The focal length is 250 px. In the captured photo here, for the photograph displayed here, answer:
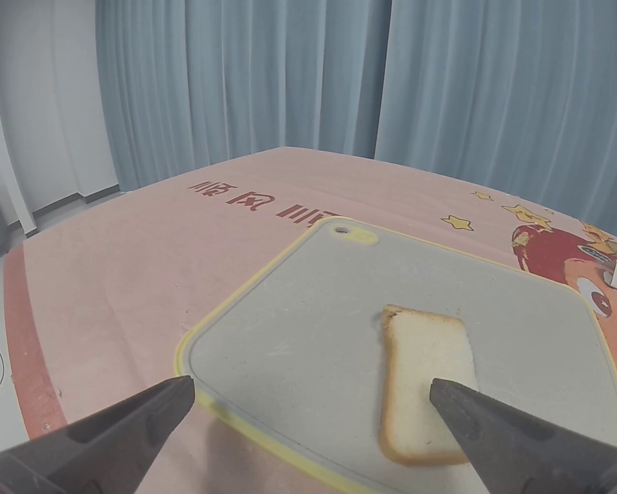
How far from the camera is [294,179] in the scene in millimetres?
362

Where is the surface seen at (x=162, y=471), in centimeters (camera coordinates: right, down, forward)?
(-5.7, 8.6, 6.8)

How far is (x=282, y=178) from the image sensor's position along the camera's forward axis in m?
0.369

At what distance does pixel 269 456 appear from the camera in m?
0.078

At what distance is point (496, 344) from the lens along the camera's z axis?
117 mm

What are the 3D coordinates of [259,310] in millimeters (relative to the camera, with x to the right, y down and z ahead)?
(-29, 37, 143)

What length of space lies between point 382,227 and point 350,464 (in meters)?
0.194

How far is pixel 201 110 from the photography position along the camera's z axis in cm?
136.4

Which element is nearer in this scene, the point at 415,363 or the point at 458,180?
the point at 415,363

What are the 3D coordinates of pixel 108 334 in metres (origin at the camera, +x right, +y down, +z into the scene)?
(-0.119, 0.051, 0.121)

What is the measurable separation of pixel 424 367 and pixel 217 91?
157.3 cm

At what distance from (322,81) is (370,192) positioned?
831 millimetres

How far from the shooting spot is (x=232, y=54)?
1.096 m

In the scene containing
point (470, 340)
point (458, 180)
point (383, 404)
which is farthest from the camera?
point (458, 180)

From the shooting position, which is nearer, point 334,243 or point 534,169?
point 334,243

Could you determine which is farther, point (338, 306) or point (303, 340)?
point (338, 306)

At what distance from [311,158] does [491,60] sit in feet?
2.478

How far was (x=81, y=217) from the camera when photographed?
26.4 cm

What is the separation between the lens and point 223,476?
0.070 meters

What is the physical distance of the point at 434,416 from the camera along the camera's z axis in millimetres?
87

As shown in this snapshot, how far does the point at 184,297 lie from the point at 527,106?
3.351 ft

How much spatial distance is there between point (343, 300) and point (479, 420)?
3.91 inches

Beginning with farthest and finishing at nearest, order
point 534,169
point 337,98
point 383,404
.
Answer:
point 337,98 > point 534,169 > point 383,404
